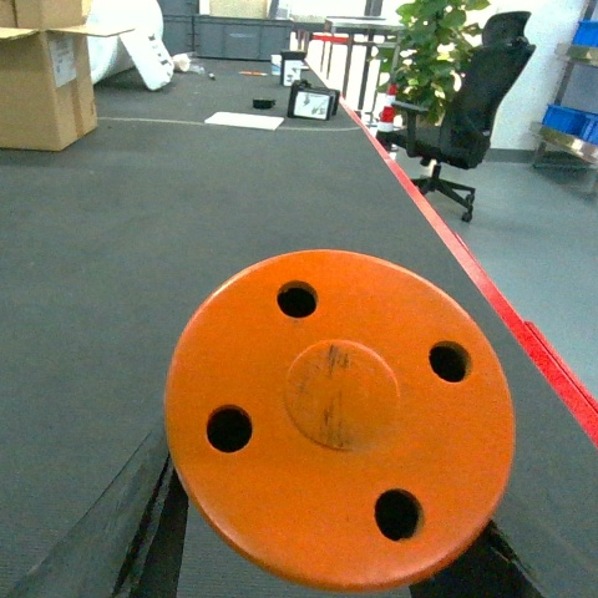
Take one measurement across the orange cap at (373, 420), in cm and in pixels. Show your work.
Actual size ≈ 4.7 cm
Opposite edges: (166, 420), (513, 420)
Size in pixels = 513 - 166 = 347 px
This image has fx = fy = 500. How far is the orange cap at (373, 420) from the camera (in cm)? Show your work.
Distance = focal length · actual size / size in pixels = 500 · 4.7 / 347 = 6.8 cm
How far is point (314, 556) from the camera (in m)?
0.062
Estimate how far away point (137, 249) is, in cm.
74.9
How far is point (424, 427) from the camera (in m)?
0.066
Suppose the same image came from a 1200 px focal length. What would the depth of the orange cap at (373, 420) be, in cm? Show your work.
Distance = focal length · actual size / size in pixels = 1200 · 4.7 / 347 = 16.3 cm
